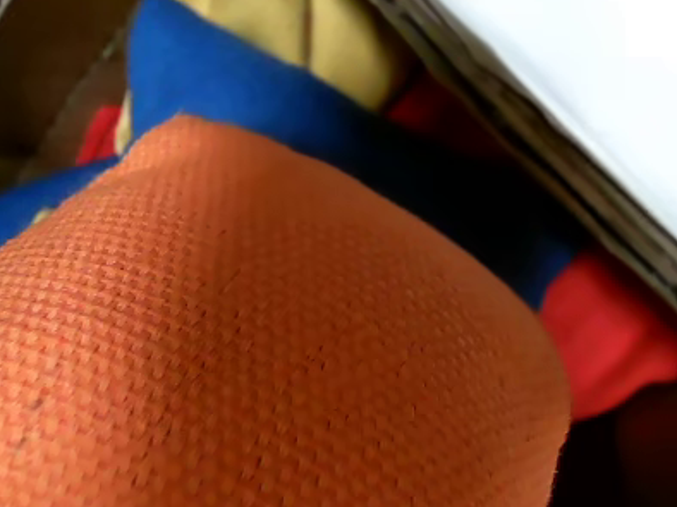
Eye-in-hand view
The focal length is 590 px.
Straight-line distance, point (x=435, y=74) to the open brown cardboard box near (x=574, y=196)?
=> 2.8 cm
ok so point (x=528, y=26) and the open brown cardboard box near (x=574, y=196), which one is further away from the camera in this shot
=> Point (x=528, y=26)
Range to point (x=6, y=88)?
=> 14.3 cm
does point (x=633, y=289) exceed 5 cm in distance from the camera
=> Yes
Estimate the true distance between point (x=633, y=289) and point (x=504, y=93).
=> 5.7 cm
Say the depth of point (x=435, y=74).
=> 9.0 cm
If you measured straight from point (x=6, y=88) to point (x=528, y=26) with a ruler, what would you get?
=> 12.8 cm
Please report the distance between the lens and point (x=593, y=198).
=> 8.7 cm
